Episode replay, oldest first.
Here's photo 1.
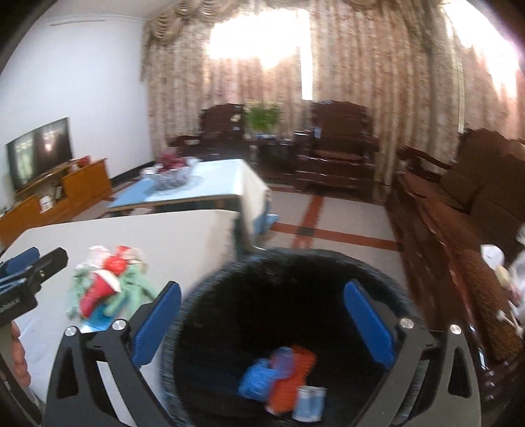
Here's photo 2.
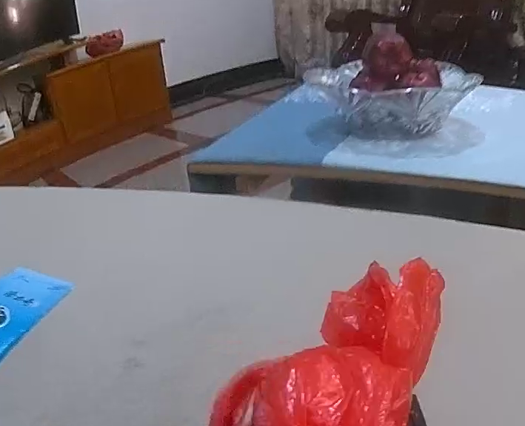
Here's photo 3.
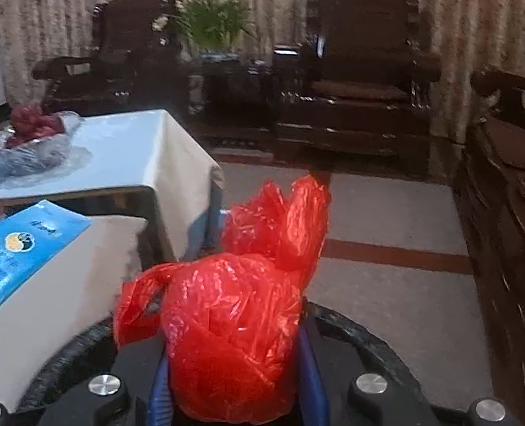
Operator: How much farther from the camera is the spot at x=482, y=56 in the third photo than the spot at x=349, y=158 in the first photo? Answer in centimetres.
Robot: 41.0 centimetres
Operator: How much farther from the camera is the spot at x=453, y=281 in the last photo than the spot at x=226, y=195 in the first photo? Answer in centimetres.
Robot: 53.2 centimetres
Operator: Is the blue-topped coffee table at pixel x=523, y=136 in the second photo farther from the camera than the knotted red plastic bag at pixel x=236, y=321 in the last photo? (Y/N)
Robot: Y
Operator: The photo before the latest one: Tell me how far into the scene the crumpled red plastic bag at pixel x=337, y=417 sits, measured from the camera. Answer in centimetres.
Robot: approximately 8.9 centimetres
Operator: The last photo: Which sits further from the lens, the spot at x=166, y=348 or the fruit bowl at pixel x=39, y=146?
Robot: the fruit bowl at pixel x=39, y=146
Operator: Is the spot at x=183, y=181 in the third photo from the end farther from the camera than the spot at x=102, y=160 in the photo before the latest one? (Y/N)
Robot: N
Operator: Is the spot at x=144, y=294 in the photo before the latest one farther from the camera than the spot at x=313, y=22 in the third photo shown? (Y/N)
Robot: N
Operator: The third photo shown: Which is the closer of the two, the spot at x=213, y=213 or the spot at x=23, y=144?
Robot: the spot at x=23, y=144
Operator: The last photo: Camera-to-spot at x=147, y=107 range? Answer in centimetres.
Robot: approximately 229.3 centimetres
